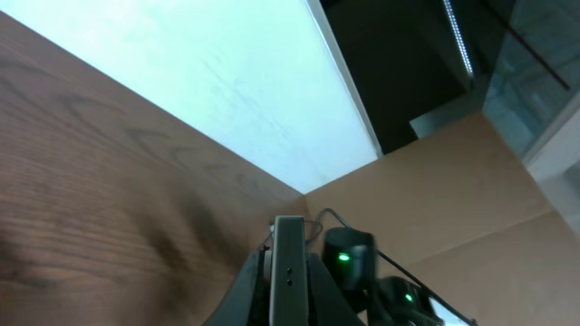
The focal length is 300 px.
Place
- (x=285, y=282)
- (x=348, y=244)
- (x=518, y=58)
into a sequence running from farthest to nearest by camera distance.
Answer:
(x=518, y=58) → (x=348, y=244) → (x=285, y=282)

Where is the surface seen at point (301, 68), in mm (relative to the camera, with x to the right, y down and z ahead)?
(20, -214, 659)

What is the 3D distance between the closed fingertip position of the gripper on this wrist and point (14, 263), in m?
0.33

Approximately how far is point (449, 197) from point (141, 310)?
3.348ft

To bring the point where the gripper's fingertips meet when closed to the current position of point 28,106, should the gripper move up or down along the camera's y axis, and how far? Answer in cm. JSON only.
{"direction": "up", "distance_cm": 10.5}

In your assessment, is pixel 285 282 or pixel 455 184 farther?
pixel 455 184

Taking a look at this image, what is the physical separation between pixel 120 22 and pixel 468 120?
1149mm

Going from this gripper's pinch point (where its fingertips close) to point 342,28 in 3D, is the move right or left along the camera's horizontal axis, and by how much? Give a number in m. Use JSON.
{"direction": "right", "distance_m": 0.116}

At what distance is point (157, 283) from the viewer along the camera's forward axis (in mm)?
417

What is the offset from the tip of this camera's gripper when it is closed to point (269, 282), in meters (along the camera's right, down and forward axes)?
(-0.005, -0.002, -0.017)

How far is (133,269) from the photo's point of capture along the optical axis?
0.39 m

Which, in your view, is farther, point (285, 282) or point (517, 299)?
point (517, 299)

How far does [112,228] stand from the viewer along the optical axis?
0.39 meters

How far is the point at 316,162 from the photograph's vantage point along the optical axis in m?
1.09

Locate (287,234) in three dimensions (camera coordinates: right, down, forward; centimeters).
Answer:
(-0.1, 2.2, 9.0)

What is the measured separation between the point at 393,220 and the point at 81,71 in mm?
1039

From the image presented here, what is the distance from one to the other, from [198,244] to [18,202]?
27.8 centimetres

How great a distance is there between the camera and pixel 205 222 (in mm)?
586

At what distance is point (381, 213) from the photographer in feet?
3.76

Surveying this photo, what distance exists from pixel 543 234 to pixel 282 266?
1153mm

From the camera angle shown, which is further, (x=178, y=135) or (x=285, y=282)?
(x=178, y=135)

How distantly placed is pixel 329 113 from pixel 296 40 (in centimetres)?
29.5

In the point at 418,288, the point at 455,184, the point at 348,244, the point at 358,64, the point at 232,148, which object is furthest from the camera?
the point at 455,184

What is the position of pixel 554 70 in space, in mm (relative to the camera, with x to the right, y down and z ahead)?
(2268, -811, 2522)

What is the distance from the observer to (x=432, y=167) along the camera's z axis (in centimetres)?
111.6

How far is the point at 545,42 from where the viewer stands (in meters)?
2.44

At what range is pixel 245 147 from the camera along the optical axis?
85.3cm
